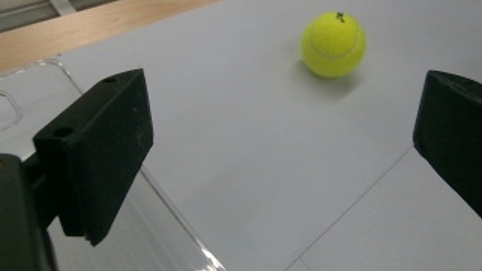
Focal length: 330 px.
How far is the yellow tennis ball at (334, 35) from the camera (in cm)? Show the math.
Actual size ≈ 6.3 cm
Endpoints: (334, 12), (334, 77)
Size in pixels = 77 − 12 = 65 px
Depth = focal length × actual size / size in pixels = 330 × 6.3 / 65 = 32.0 cm
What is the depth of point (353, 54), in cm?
31.7
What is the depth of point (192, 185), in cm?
24.7
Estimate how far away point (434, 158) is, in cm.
9.1
